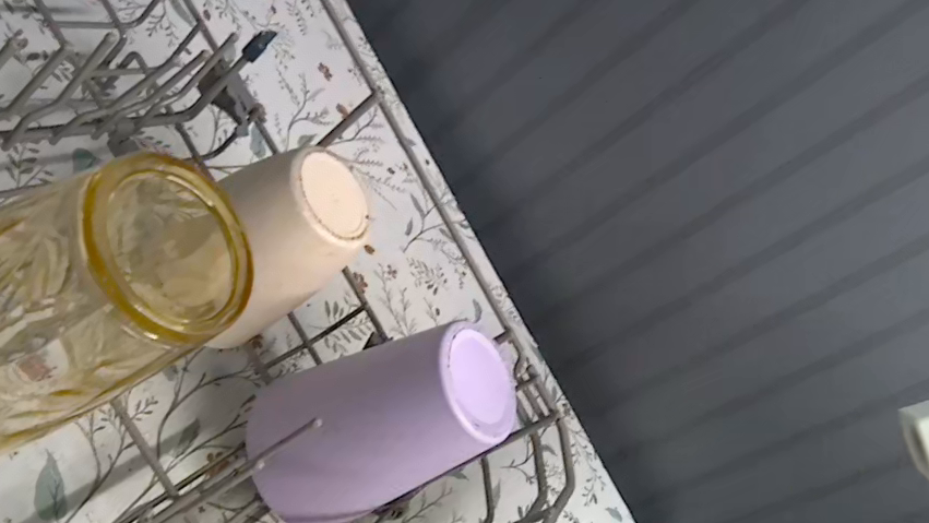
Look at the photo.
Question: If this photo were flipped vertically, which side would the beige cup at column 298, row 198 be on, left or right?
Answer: left

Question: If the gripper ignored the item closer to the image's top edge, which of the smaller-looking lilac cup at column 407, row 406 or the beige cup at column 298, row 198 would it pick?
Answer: the smaller-looking lilac cup

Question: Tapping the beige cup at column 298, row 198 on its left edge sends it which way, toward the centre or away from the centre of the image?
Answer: toward the centre

